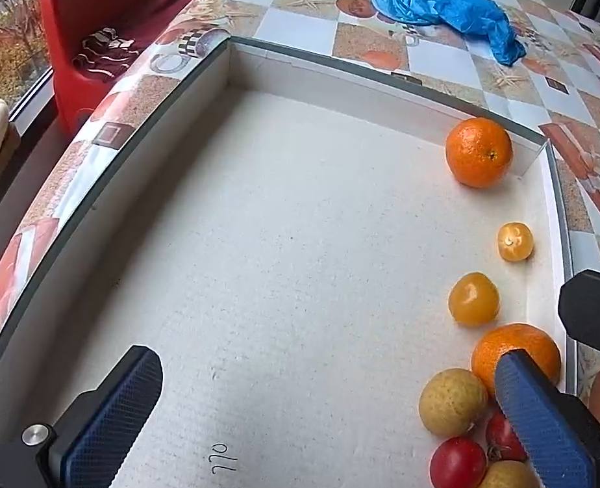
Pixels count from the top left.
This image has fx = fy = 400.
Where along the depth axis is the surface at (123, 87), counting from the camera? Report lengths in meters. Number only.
0.234
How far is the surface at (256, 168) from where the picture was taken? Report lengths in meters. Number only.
0.205
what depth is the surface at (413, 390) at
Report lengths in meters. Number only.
0.149
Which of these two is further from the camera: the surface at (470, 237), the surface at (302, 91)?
surface at (302, 91)
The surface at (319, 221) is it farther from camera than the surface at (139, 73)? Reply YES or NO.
NO
